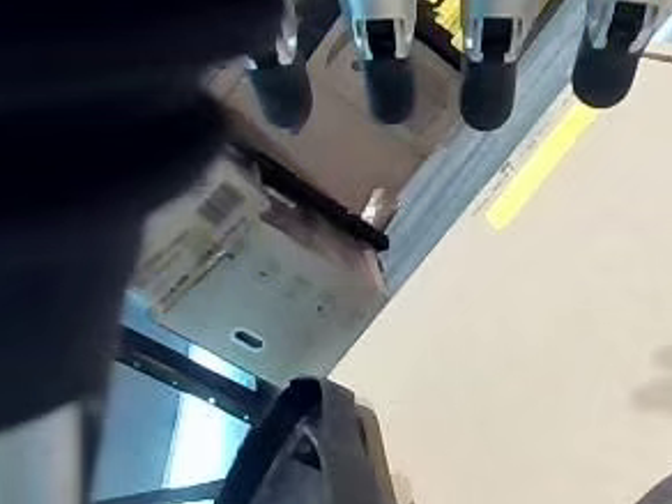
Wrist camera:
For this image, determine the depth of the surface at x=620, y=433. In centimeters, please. I'd say 26.8 cm.
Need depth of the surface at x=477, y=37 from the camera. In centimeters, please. Looks like 15.4 cm.
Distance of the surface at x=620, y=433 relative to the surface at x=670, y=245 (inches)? Around 3.3 in.
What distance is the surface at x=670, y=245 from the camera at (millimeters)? Around 295 mm.
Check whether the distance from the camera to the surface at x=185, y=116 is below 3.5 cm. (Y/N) N.
